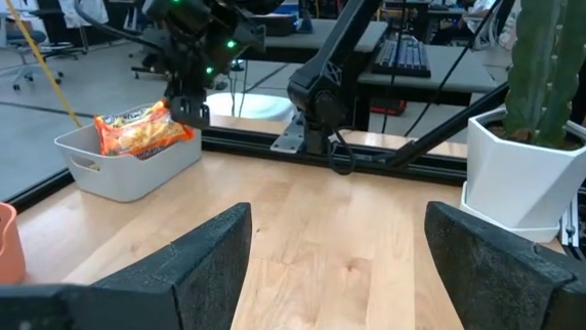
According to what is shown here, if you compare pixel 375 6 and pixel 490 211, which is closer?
pixel 490 211

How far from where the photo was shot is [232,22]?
1.390 ft

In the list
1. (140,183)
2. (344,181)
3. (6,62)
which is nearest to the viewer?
(140,183)

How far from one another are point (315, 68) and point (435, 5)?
11.389 feet

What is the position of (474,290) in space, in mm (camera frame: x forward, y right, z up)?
(78, 44, -30)

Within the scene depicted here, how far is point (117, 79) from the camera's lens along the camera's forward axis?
13.746 feet

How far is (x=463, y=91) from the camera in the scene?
0.82 metres

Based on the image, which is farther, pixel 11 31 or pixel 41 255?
pixel 11 31

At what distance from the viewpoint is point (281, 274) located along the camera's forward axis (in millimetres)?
377

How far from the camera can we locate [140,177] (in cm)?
50.2

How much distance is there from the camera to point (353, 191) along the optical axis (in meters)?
0.52

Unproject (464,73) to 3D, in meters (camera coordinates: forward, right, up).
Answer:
(0.897, 0.479, 0.256)

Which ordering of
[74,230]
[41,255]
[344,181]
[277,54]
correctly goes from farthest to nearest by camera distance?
[277,54] > [344,181] > [74,230] > [41,255]

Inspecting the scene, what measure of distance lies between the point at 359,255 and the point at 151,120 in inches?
15.63

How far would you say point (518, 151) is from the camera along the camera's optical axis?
1.180 ft

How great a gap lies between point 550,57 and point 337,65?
0.974 feet

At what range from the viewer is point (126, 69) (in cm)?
464.0

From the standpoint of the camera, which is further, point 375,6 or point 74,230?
point 375,6

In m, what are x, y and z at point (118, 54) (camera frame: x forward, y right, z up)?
(5.330, -2.764, 1.747)

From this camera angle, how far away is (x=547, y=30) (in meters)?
0.34

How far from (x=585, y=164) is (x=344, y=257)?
0.29m

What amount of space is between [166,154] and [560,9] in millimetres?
541

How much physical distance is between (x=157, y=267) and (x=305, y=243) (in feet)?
1.21
